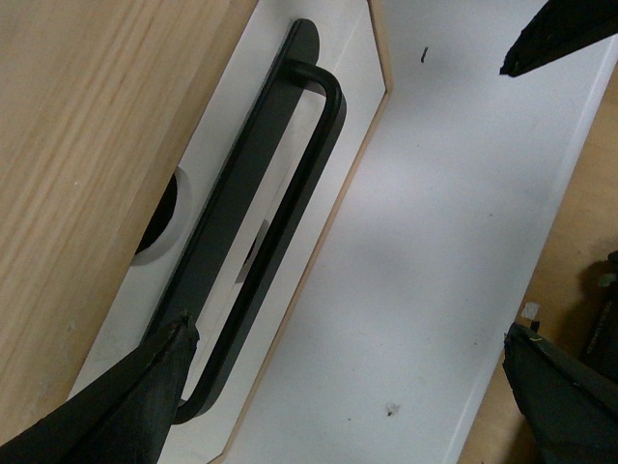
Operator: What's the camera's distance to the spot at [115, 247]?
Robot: About 12.6 cm from the camera.
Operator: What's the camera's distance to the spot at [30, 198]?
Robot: About 13.9 cm from the camera.
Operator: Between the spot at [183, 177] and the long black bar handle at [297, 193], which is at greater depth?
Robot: The long black bar handle at [297, 193], I'd say.
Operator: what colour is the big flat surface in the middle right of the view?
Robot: It's a pale white-grey.
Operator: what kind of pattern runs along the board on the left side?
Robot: straight wood grain lines
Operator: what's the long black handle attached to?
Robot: The handle is mounted on a white panel, next to the wooden board.
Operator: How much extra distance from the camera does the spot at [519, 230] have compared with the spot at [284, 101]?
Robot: Estimated 11.0 cm.
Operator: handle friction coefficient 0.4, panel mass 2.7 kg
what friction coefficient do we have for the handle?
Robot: 0.4
